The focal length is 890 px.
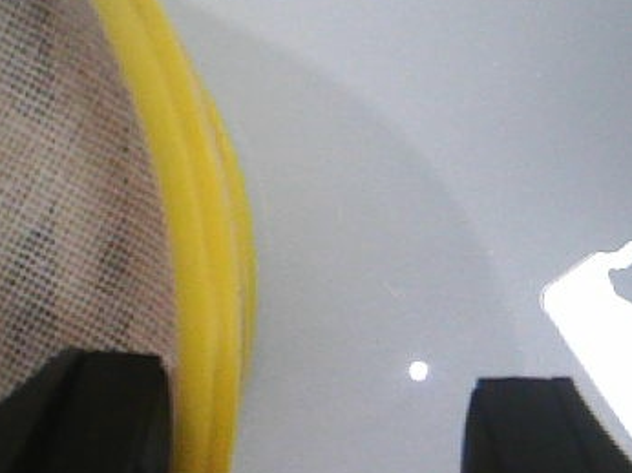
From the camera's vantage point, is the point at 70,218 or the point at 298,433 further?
the point at 298,433

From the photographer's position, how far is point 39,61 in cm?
15.3

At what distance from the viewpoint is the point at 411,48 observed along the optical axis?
24.3 cm

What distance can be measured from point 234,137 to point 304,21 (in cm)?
3.7

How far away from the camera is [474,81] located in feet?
0.80

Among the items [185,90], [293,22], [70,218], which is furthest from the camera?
[293,22]

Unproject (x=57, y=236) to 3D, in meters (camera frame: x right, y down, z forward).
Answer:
(-0.045, 0.000, 0.156)

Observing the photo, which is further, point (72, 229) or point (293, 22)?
point (293, 22)

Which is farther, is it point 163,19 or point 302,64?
point 302,64

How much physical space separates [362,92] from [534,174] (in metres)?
0.05

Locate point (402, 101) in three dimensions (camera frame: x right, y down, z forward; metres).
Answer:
(0.024, -0.037, 0.243)

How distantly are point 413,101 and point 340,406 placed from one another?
0.282 feet

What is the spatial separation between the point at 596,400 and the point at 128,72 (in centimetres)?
17.7

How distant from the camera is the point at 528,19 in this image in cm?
24.4

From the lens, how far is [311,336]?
0.803 ft

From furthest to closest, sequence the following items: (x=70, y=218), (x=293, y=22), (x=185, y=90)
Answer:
(x=293, y=22), (x=70, y=218), (x=185, y=90)

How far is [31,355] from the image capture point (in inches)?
6.28

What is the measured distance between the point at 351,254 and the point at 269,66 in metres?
0.06

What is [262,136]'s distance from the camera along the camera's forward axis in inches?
9.53

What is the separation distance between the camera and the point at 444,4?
0.24 meters

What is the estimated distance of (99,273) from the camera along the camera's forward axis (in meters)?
0.15

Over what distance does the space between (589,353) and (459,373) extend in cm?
3.7

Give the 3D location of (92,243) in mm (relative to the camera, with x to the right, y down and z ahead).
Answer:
(-38, 1, 155)
